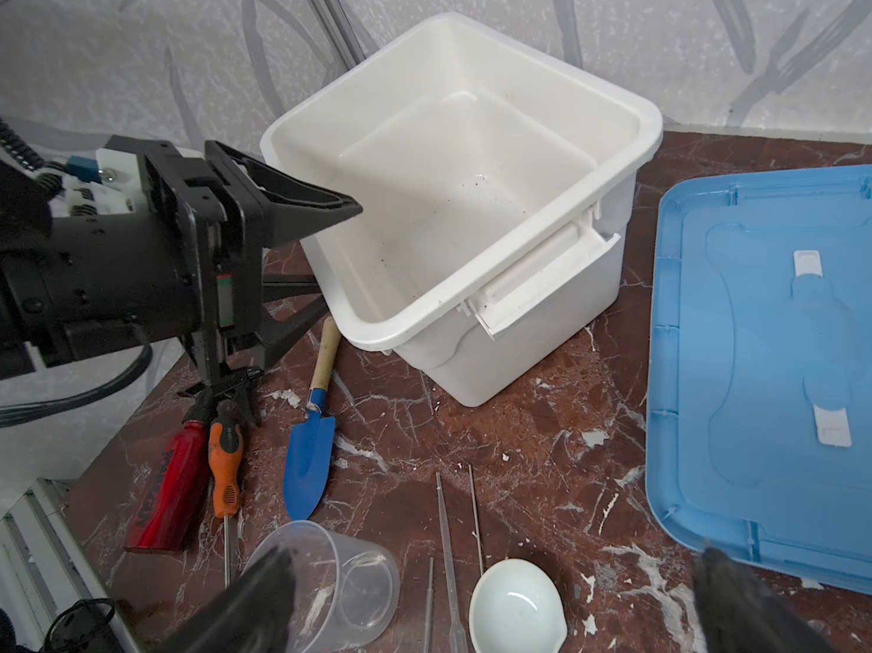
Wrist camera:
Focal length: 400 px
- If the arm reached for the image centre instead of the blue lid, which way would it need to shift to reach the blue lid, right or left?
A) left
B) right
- B
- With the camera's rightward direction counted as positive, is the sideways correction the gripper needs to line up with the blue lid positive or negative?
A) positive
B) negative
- A
